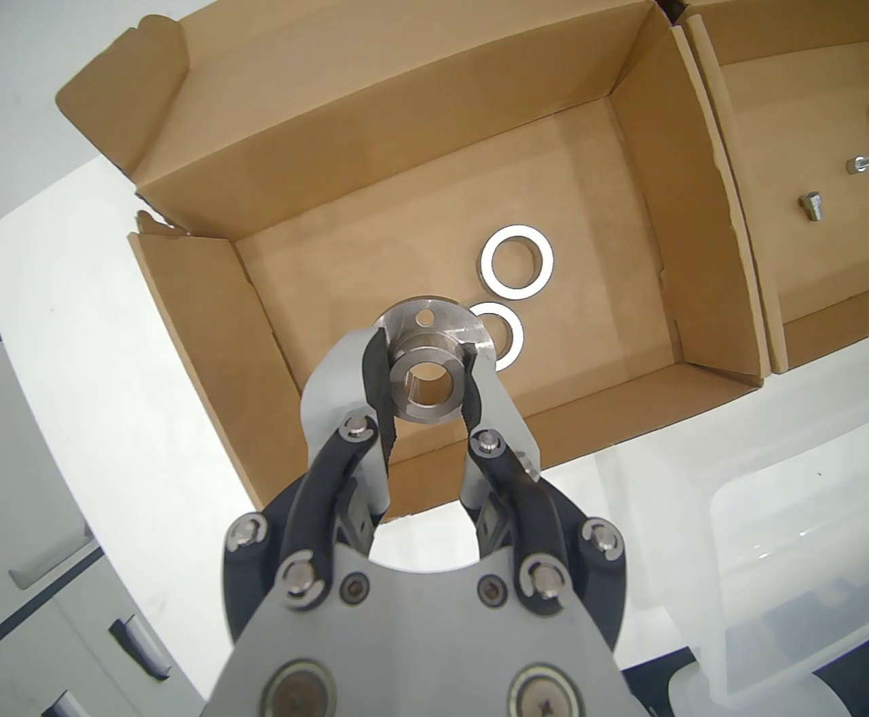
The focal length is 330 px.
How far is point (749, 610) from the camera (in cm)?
28.3
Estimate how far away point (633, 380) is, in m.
0.245
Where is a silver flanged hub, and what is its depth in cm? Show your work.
Position in the image: (426, 329)
Edges: (425, 296), (453, 417)
Size in the image = √((453 - 425)² + (417 - 296)²) = 124 px
Real size ≈ 5.4 cm
Depth = focal length × real size / size in the image = 330 × 5.4 / 124 = 14.4 cm
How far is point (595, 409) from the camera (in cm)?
23.0
